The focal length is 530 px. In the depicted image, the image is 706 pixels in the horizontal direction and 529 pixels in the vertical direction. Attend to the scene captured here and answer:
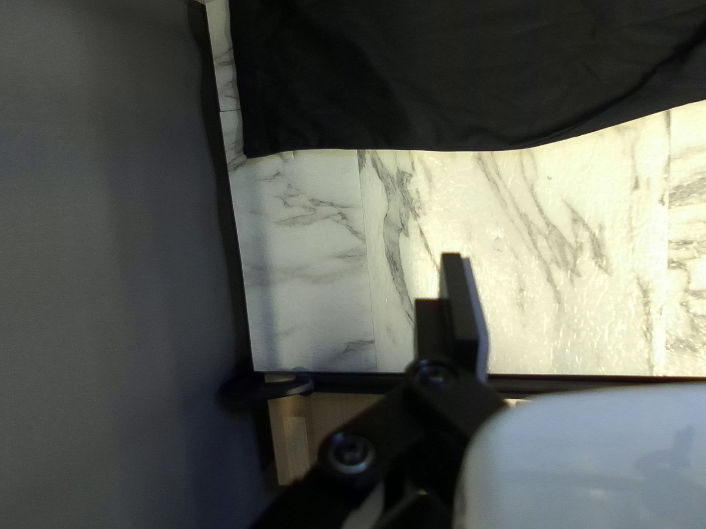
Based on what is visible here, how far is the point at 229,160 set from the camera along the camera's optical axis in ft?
2.029

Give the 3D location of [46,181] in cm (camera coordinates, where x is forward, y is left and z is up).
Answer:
(43.9, 24.0, 6.5)

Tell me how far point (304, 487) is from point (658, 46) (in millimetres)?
529

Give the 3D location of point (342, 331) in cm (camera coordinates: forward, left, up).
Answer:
(61.7, 1.2, -7.8)

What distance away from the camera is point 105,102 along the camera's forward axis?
1.625ft

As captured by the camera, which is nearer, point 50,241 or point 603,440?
point 603,440

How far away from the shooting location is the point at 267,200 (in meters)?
0.613

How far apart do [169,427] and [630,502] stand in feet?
1.860

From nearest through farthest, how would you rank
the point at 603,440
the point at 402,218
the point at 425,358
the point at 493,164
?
the point at 603,440 → the point at 425,358 → the point at 493,164 → the point at 402,218

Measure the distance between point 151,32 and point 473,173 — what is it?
0.352 m

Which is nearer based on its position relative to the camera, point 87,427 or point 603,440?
point 603,440

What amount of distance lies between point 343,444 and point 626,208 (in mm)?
496

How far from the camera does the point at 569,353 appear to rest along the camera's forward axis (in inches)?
21.34

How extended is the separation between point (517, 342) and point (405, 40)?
0.334 meters

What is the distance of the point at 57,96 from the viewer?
0.450m

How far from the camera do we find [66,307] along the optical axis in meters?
0.453

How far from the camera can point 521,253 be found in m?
0.538

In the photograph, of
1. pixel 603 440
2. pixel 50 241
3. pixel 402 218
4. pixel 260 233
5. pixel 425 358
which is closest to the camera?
pixel 603 440

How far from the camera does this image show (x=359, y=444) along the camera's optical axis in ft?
0.301

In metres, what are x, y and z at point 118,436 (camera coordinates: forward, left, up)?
(0.500, 0.214, -0.158)

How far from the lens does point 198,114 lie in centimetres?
61.5

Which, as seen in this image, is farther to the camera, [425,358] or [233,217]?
[233,217]

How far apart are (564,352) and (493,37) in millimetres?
328
